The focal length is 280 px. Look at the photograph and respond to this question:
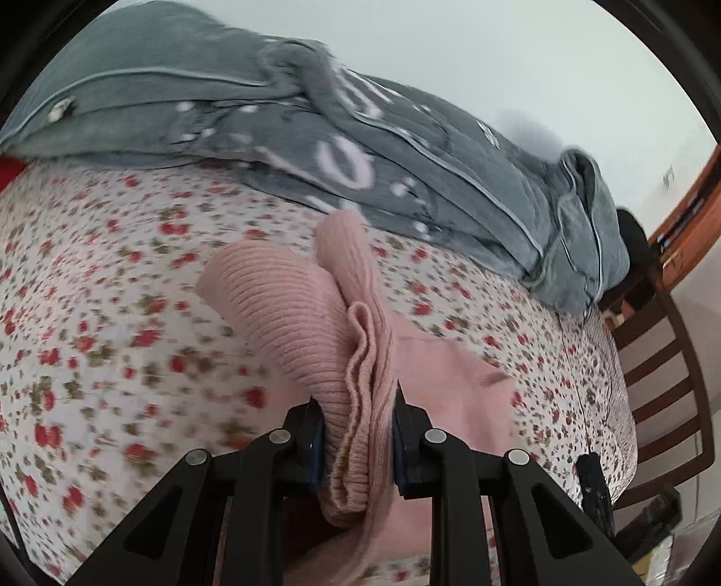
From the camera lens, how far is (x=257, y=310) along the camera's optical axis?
0.100m

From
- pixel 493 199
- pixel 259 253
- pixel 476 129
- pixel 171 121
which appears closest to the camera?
pixel 259 253

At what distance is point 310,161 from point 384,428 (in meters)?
0.365

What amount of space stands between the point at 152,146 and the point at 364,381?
0.460 m

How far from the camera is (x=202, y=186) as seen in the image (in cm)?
34.3

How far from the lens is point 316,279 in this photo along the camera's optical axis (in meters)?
0.109

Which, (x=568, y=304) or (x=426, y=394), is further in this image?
(x=568, y=304)

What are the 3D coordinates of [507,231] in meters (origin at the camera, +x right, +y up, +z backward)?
(0.279, 0.151, -0.441)

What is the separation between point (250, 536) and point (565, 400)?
545 millimetres

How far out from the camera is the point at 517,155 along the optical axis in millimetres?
570

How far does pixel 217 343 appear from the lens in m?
0.237

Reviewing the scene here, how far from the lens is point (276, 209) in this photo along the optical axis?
37.3cm

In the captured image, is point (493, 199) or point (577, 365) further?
point (577, 365)

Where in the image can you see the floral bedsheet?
(113, 316)

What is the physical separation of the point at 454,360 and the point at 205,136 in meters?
0.447

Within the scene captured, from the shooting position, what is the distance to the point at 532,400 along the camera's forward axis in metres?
0.347

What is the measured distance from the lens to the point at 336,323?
103mm

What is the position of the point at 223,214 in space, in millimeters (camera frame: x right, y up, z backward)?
(-181, 135, -332)
